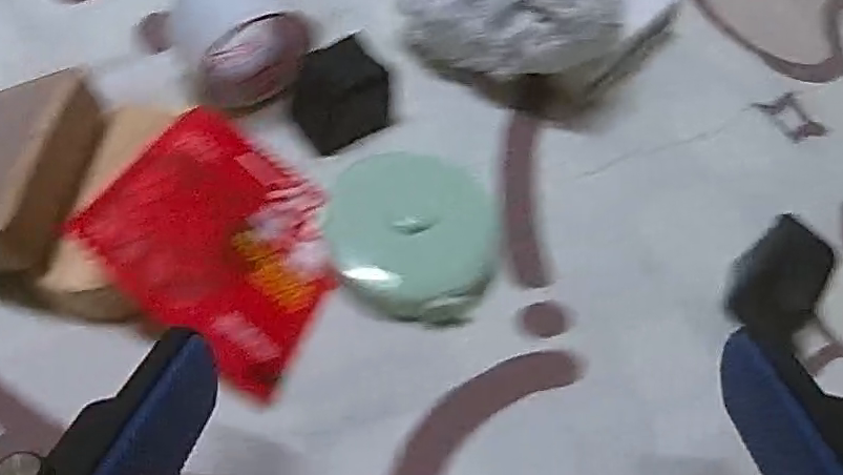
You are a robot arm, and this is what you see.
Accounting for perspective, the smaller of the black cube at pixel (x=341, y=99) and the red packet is the black cube.
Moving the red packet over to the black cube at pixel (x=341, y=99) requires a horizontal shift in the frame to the right.
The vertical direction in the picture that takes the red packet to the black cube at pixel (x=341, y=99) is up.
